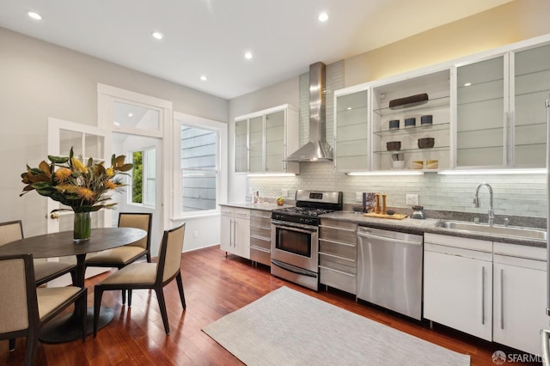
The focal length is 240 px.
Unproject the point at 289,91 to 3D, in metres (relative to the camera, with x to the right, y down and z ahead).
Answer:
(0.25, -1.61, 4.27)

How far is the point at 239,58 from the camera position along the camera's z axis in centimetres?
356

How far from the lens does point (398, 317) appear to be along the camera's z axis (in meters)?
2.48

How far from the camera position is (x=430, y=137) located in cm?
278

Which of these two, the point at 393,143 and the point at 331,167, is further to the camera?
the point at 331,167

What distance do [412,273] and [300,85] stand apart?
3204 mm

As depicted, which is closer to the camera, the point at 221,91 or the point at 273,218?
the point at 273,218

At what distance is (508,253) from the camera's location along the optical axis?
6.22ft

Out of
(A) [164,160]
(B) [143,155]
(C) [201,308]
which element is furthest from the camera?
(B) [143,155]

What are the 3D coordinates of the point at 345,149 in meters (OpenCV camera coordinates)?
(0.95, -0.45, 3.30)

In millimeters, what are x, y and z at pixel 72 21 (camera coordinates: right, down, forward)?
(-2262, -1810, 2707)

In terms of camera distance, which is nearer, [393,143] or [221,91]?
[393,143]

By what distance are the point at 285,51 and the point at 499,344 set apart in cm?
385

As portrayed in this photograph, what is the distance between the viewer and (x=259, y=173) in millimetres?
4383

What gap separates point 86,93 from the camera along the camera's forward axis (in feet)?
11.2

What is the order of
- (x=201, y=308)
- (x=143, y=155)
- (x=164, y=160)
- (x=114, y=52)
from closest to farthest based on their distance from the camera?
(x=201, y=308), (x=114, y=52), (x=164, y=160), (x=143, y=155)

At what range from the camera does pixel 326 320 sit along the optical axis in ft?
7.80

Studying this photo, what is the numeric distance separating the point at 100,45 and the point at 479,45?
4.53m

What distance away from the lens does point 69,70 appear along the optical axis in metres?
3.26

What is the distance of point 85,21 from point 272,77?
2574 mm

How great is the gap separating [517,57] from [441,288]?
7.11 feet

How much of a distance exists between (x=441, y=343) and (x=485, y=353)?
30 cm

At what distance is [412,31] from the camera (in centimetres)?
291
